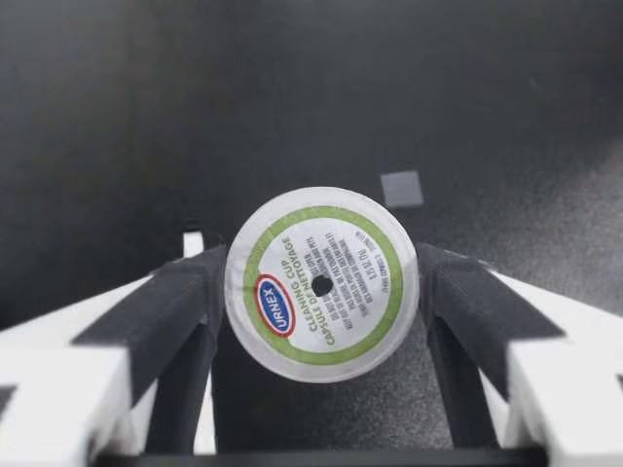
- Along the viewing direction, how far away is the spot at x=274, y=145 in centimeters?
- about 33.0 centimeters
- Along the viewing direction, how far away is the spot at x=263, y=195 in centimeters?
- about 31.9 centimeters
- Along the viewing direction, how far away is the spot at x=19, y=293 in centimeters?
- about 31.2 centimeters
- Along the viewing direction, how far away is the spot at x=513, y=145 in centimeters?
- about 32.0 centimeters
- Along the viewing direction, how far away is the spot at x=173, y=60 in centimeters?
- about 35.3 centimeters
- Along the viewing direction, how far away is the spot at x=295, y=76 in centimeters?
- about 34.5 centimeters
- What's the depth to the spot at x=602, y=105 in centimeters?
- about 32.8 centimeters
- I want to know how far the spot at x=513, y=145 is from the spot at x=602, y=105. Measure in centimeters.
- about 5.4 centimeters
